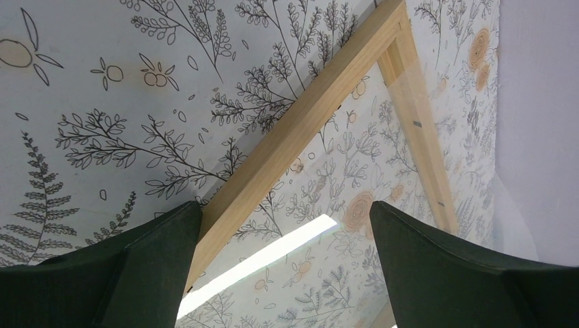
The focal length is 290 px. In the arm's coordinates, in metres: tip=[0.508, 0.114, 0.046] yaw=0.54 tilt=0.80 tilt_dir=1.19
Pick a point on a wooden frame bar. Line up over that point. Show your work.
Wooden frame bar: at (382, 33)
Going straight down, the gripper lands at: (264, 189)
Offset right in the image ≈ 0.084 m
Offset up in the image ≈ 0.079 m
Image right, in the arm's axes = (cos(yaw), sin(yaw)) = (cos(0.54), sin(0.54)) = (0.858, 0.514)
Image up, in the arm's axes = (-sin(yaw), cos(yaw)) = (-0.514, 0.858)
Move = offset right × image right + offset up × image up = 0.084 × (0.858, 0.514) + 0.079 × (-0.514, 0.858) = (0.031, 0.111) m
New position = tip + move = (0.508, 0.114) + (0.031, 0.111) = (0.539, 0.225) m
Distance to move = √(0.031² + 0.111²) = 0.115 m
Lined up to begin with (within 0.02 m)? 0.115 ≥ 0.02, so no
